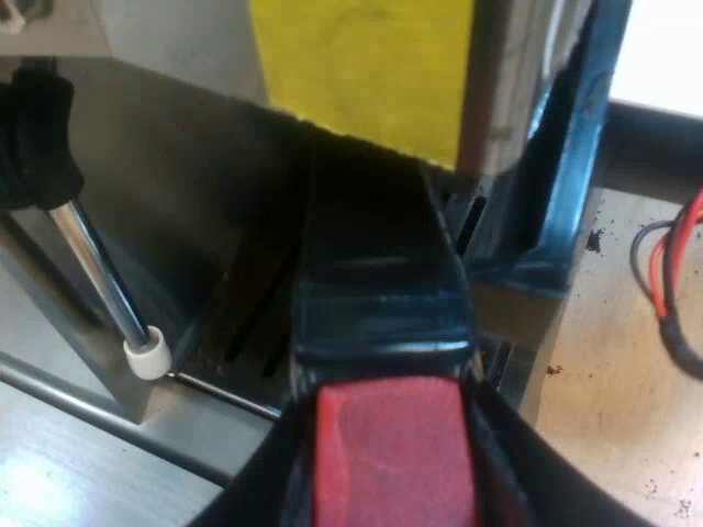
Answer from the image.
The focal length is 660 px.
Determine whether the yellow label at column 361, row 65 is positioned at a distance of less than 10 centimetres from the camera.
yes
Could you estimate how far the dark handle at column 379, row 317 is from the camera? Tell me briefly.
9.2 centimetres, roughly.
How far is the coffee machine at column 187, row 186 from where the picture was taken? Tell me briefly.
22.5 centimetres.
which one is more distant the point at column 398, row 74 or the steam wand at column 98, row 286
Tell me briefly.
The steam wand at column 98, row 286, I'd say.
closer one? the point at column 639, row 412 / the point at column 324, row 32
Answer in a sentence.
The point at column 324, row 32 is the nearer one.
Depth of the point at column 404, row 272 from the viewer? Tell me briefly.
About 9.7 centimetres from the camera.
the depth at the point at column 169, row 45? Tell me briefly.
Looks like 8.7 centimetres.
